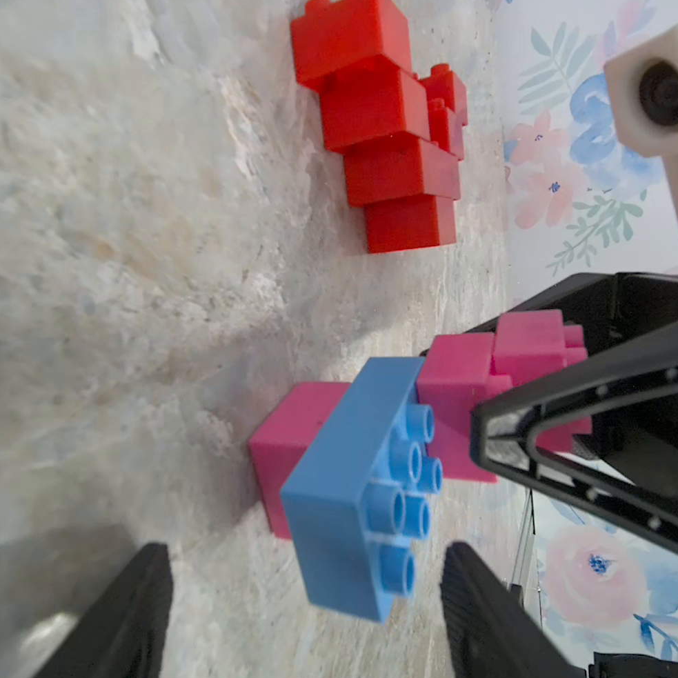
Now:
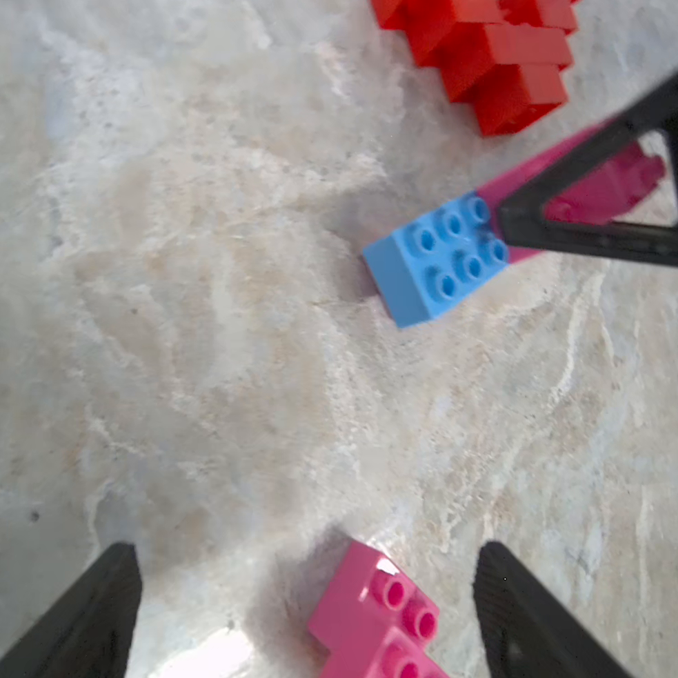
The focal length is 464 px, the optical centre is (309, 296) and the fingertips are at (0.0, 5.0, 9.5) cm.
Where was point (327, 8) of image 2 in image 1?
[243, 25]
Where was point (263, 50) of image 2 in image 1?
[142, 60]
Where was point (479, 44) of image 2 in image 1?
[407, 158]
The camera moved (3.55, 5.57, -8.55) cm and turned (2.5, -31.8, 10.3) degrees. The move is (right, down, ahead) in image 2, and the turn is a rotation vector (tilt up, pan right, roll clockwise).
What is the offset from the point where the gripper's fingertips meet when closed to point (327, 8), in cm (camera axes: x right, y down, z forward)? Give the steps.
In image 1: (243, 25)
Lens distortion: small
With the camera's turn undone = (243, 25) rotated by (-2.5, 31.8, -10.3) degrees = (460, 32)
Disparity in x = 460 − 327 = 133 px
Pixels from centre = 460 − 309 = 151 px
Depth = (focal length × move right − pixels from centre × move ahead) ÷ disparity = (464 × 3.55 − 151 × (-8.55)) ÷ 133 = (1647.2 − (-1291.05)) ÷ 133 = 2938.25 ÷ 133 = 22.1 cm
Right of the camera ≈ 0.9 cm
Down from the camera ≈ -12.9 cm
From the fingertips = (right, down, depth) − fingertips = (0.9, -12.9, 22.1) − (0.0, 5.0, 9.5) = (0.9, -17.9, 12.6) cm
Would closing now pinch that exact spot? no
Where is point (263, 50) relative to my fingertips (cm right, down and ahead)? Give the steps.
In image 1: (142, 60)
Lens distortion: small
With the camera's turn undone = (142, 60) rotated by (-2.5, 31.8, -10.3) degrees = (372, 106)
Disparity in x = 372 − 263 = 109 px
Pixels from centre = 372 − 309 = 63 px
Depth = (focal length × move right − pixels from centre × move ahead) ÷ disparity = (464 × 3.55 − 63 × (-8.55)) ÷ 109 = (1647.2 − (-538.65)) ÷ 109 = 2185.85 ÷ 109 = 20.1 cm
Right of the camera ≈ -2.0 cm
Down from the camera ≈ -10.0 cm
From the fingertips = (right, down, depth) − fingertips = (-2.0, -10.0, 20.1) − (0.0, 5.0, 9.5) = (-2.0, -15.0, 10.6) cm
Would closing now pinch that exact spot? no
